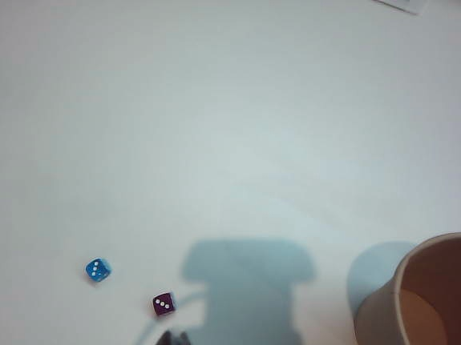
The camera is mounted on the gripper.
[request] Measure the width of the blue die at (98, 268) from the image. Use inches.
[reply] 0.6in
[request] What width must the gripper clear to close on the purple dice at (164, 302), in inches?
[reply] 0.5in
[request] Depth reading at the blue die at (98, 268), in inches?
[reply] 9.7in
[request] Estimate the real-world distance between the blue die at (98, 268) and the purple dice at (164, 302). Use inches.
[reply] 2.0in
